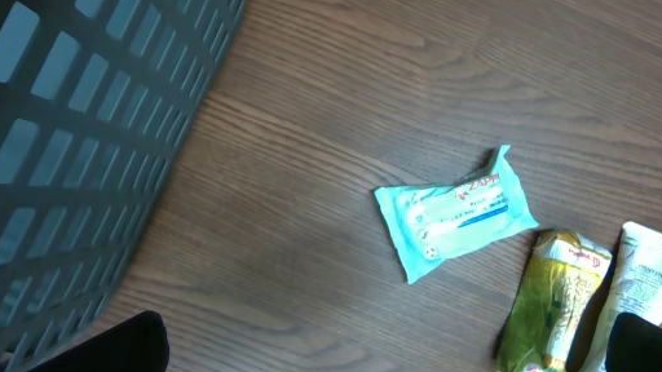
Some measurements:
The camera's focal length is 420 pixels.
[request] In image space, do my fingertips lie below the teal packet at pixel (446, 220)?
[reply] Yes.
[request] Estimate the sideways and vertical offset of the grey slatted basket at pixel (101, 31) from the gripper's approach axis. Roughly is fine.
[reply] 12 cm left / 5 cm up.
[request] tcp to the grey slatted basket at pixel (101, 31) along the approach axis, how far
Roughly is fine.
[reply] 12 cm.
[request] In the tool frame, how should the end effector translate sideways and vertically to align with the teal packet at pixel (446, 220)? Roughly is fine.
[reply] 5 cm right / 10 cm down.
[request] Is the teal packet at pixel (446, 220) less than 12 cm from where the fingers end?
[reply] No.
